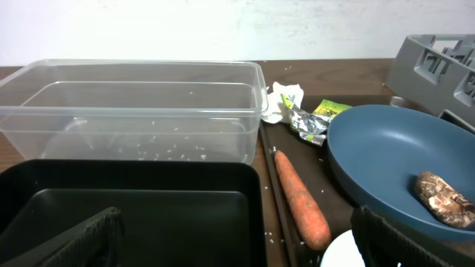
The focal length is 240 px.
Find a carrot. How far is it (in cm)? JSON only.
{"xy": [312, 225], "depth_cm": 22.8}
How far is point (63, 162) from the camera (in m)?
0.264
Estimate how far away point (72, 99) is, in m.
0.376
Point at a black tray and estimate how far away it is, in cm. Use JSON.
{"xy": [188, 203], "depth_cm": 27.1}
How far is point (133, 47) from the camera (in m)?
0.556
